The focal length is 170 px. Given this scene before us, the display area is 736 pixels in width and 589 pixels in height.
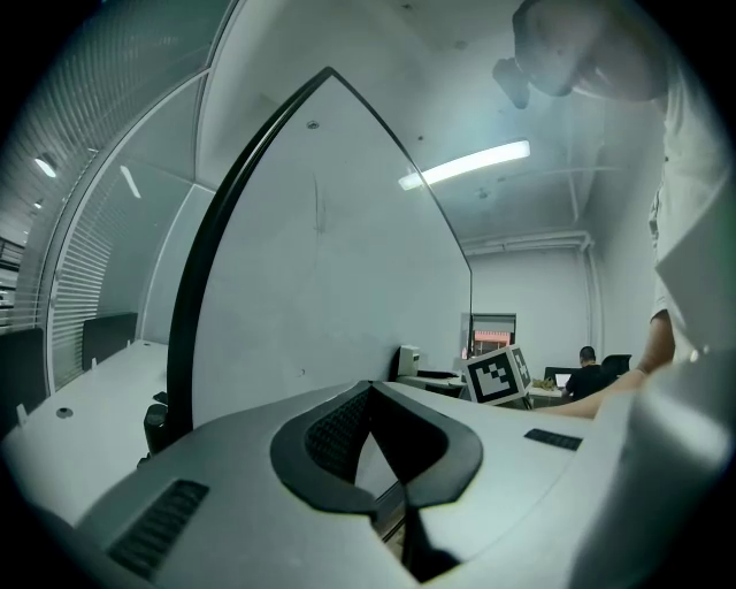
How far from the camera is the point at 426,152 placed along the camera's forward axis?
6.404 ft

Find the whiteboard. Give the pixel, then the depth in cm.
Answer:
(335, 254), 20.8 cm

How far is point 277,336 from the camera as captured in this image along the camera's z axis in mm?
152

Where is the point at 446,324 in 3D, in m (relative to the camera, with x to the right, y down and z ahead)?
(0.270, 0.102, 0.561)

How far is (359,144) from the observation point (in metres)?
0.245

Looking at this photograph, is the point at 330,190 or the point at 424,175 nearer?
the point at 330,190

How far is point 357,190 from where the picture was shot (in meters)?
0.239

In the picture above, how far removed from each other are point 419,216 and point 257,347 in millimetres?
434

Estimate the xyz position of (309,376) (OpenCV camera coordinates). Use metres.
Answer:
(-0.064, 0.090, 0.176)

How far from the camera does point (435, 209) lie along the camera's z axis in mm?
518

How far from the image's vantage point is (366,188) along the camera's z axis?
0.256m

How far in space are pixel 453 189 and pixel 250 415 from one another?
247.9 cm

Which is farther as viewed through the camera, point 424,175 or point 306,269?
point 424,175

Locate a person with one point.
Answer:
[589, 372]

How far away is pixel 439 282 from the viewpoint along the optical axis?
1.671ft

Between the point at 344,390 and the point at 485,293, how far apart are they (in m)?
3.175

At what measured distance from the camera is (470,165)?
50.91 inches

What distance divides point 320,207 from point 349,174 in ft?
0.289

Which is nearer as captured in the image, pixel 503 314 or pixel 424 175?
pixel 424 175
